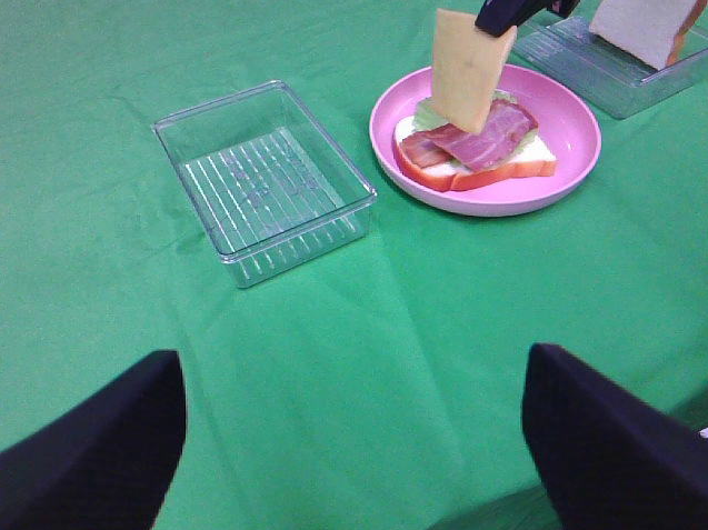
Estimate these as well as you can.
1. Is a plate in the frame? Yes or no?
yes
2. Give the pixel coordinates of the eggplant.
no eggplant in this image
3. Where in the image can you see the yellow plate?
no yellow plate visible
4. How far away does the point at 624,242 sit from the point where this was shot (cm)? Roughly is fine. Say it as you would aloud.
forty-six centimetres
